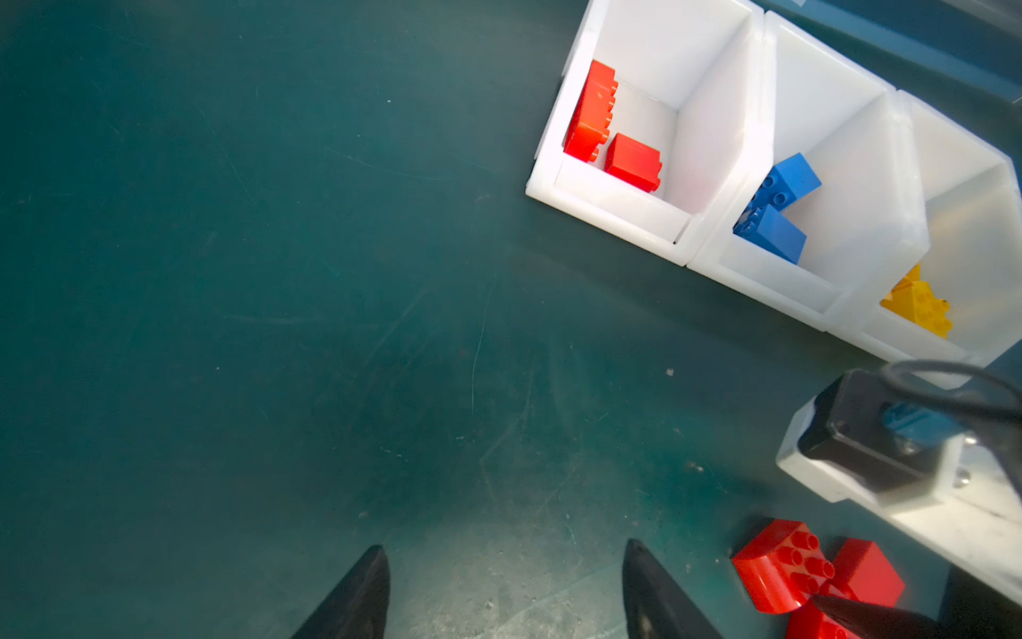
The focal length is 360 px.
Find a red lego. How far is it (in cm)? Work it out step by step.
Pixel: (633, 161)
Opposite edges: (608, 150), (658, 174)
Size in pixels = √((658 - 608)² + (174 - 150)²) = 55 px
Real size ≈ 4.2 cm
Depth = focal length · real size / size in pixels = 360 · 4.2 / 55 = 27.5 cm
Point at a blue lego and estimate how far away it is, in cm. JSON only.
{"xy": [764, 227], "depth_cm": 25.9}
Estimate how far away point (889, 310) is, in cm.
27.6
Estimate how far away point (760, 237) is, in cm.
26.0
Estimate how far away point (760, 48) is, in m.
0.240
